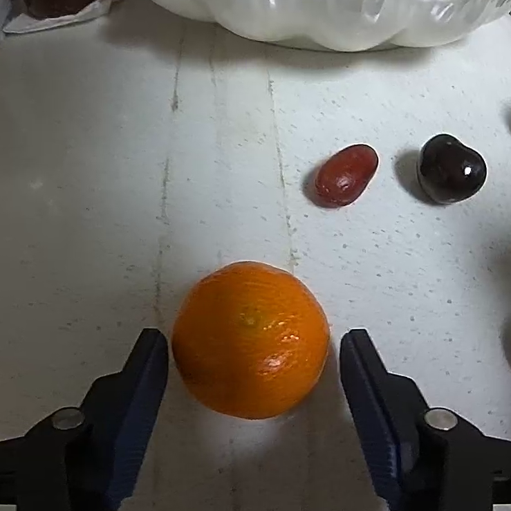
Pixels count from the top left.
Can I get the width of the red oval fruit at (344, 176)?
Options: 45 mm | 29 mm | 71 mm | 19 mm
19 mm
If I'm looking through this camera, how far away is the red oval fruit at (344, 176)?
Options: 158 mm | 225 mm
158 mm
